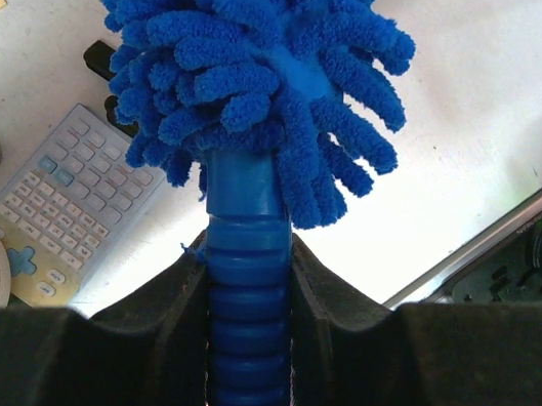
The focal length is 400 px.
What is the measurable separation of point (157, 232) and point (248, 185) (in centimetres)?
18.5

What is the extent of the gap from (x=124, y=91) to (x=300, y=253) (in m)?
0.069

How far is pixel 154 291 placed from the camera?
0.091 meters

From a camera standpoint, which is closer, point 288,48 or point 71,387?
point 71,387

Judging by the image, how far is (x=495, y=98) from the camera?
33.4 cm

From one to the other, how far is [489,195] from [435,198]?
0.048 m

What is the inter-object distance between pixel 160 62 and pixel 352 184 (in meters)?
0.062

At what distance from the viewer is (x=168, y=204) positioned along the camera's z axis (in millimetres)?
280

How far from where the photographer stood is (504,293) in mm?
324

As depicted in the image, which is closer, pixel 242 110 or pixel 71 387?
pixel 71 387

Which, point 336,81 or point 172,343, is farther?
point 336,81

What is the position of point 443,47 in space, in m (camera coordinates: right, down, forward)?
(0.139, -0.125, 0.325)

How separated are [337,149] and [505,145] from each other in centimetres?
28.4

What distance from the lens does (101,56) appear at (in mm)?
265

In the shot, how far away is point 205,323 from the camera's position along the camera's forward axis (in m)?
0.110

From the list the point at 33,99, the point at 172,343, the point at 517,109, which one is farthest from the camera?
the point at 517,109

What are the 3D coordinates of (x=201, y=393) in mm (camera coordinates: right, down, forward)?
(-18, 48, 103)

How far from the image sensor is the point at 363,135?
0.350ft

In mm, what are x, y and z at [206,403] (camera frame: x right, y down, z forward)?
(-19, 57, 116)

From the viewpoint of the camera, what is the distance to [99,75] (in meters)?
0.268

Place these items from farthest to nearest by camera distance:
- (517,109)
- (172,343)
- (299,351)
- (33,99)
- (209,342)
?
(517,109) > (33,99) > (209,342) > (299,351) > (172,343)

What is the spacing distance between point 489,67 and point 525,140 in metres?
0.068

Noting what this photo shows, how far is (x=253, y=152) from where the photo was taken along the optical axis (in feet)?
0.361
